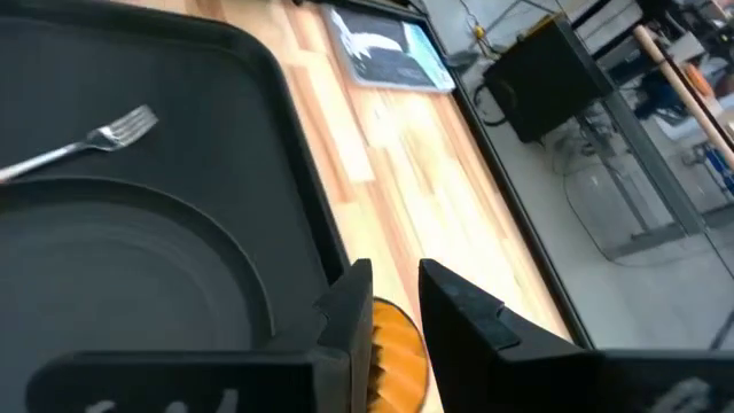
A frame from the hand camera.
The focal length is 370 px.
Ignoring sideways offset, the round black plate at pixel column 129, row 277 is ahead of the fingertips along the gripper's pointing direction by 14.9 cm.
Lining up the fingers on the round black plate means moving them 19.2 cm to the left and 9.2 cm down.
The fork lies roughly 32.3 cm from the fingertips.
